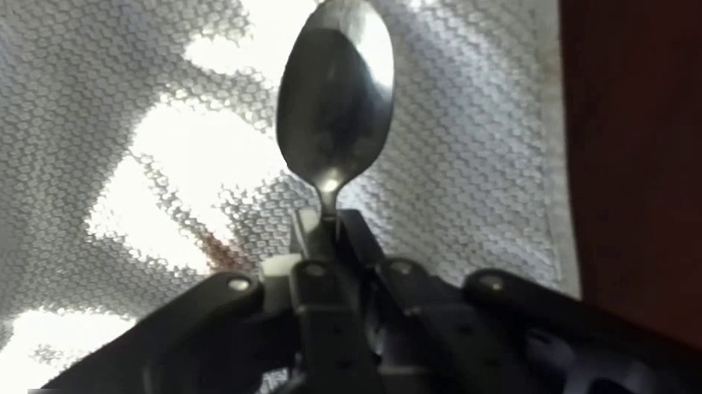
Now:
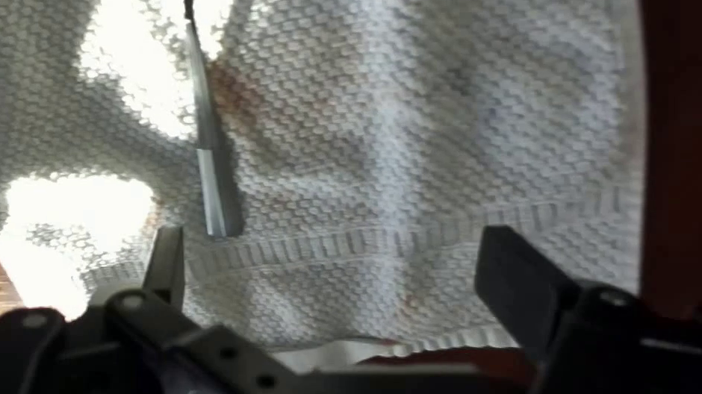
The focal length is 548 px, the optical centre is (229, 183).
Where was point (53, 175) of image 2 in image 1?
[60, 311]
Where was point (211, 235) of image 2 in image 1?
hidden
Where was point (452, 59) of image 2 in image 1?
[419, 256]
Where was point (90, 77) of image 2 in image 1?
[100, 231]
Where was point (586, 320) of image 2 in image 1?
on the gripper
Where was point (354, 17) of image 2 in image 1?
hidden
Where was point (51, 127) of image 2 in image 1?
[61, 269]
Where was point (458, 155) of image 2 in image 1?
hidden
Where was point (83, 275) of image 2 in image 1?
hidden
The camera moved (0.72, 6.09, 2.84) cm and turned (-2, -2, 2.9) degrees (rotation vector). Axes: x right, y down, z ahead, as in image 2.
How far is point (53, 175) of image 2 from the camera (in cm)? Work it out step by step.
In image 1: (60, 311)
Lens distortion: small
Without the rotation = (60, 311) rotated by (2, 2, -2.9) degrees = (88, 298)
Shift in y = 298 − 175 = 123 px
Pixels from centre = 298 − 183 = 115 px
Depth = (focal length × move down − pixels from centre × move ahead) ÷ shift = (548 × 6.09 − 115 × 2.84) ÷ 123 = (3337.32 − 326.6) ÷ 123 = 3010.72 ÷ 123 = 24.5 cm
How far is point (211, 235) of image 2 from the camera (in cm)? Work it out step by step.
In image 1: hidden, so can't triangulate
Depth by eye ≈ 25.1 cm
